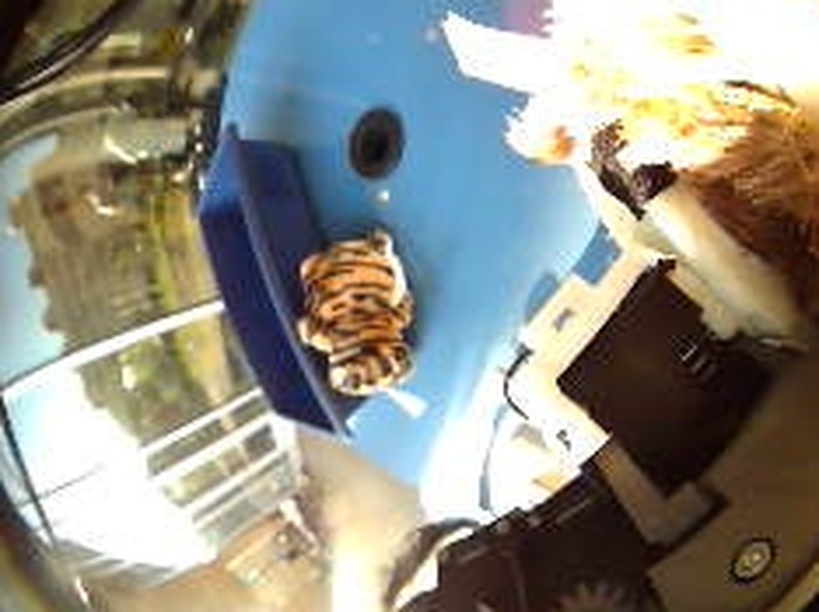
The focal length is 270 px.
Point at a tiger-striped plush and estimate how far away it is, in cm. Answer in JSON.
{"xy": [358, 295], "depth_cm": 23.2}
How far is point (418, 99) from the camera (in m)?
0.216
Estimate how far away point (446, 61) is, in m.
0.194
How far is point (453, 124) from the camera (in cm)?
20.8
